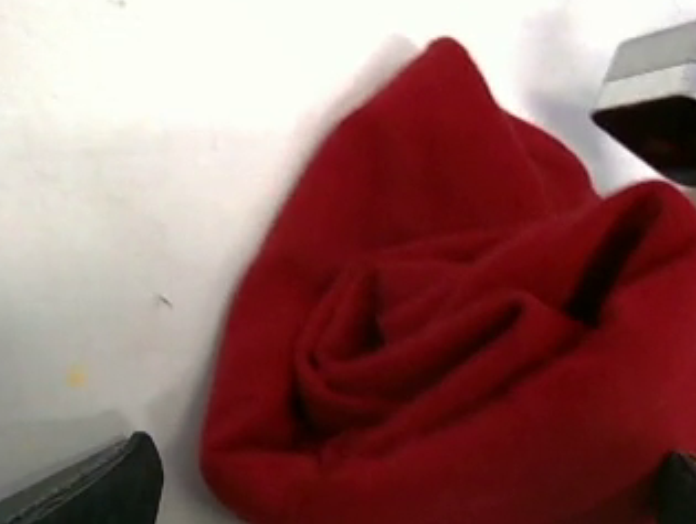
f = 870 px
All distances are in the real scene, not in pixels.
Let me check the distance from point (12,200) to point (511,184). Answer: 10.3 cm
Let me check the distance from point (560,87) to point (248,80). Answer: 12.4 cm
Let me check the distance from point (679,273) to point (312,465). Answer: 6.8 cm
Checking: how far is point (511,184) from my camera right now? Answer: 19.6 cm
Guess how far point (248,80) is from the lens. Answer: 18.8 cm
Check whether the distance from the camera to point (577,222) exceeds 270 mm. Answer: no
